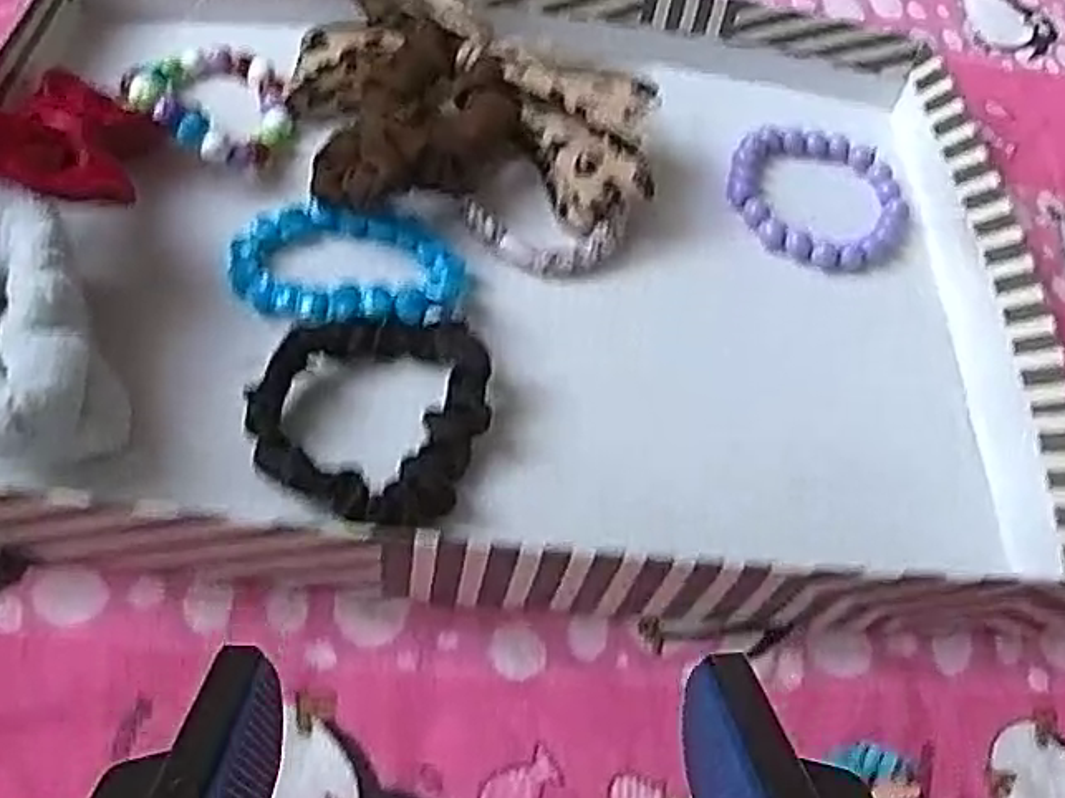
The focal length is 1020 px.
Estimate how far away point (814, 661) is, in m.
0.246
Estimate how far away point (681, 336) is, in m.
0.296
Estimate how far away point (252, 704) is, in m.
0.109
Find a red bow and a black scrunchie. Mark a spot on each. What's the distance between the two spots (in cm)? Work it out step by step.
Red bow: at (72, 143), depth ≈ 26.2 cm
Black scrunchie: at (421, 494), depth ≈ 24.7 cm
Gap across the image ≈ 13.8 cm
Depth gap = 26.2 − 24.7 = 1.5 cm
Straight-line distance = √(gap across the image² + depth gap²) = √(13.8² + 1.5²) = 13.9 cm
